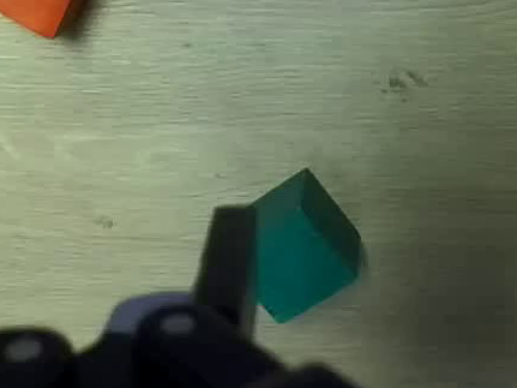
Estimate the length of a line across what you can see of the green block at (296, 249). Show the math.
Physical span ≈ 6.5 cm
Opposite edges: (262, 197), (328, 297)
Span in pixels = sqrt((328 - 262)^2 + (297 - 197)^2) = 120 px
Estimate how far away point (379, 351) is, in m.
0.518
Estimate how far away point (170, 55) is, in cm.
45.5
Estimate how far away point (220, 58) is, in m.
0.454
